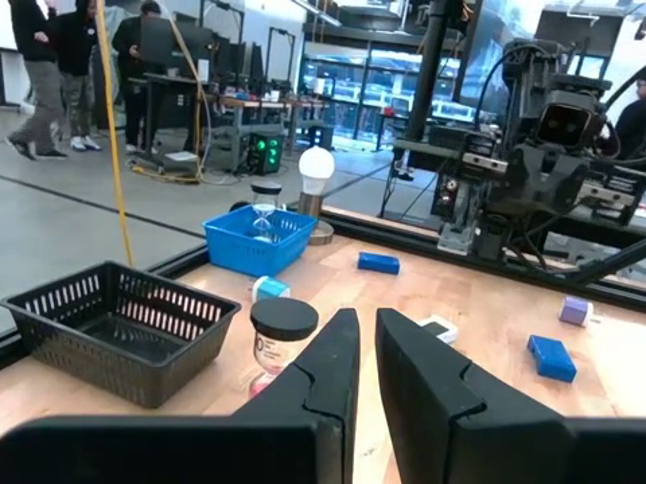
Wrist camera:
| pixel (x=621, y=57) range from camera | 328.3 centimetres |
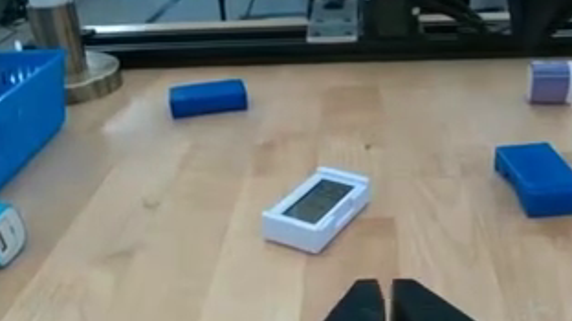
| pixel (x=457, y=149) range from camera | 39.9 centimetres |
